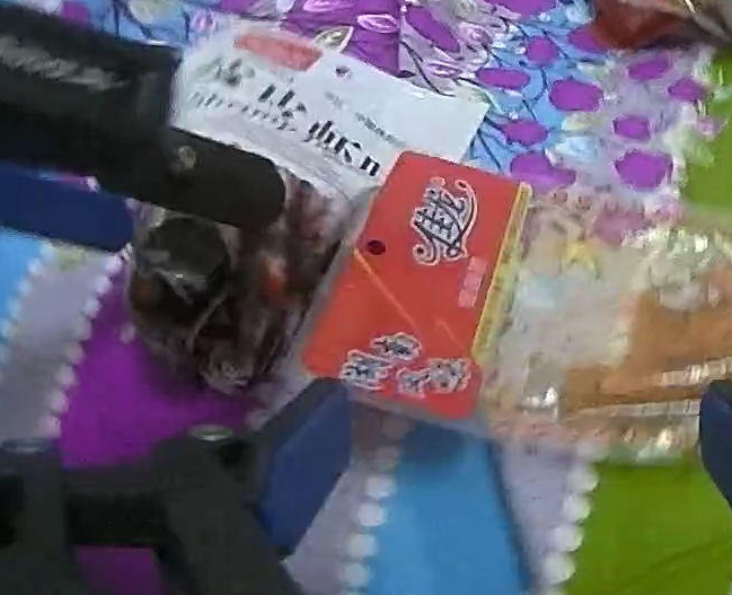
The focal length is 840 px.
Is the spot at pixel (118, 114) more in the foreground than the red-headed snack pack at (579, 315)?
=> Yes
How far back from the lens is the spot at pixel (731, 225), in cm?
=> About 25.4cm
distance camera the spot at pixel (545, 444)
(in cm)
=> About 22.6cm
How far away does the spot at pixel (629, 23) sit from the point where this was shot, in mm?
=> About 362mm
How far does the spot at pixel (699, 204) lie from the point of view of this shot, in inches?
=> About 10.9in
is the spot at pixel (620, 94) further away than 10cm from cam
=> Yes
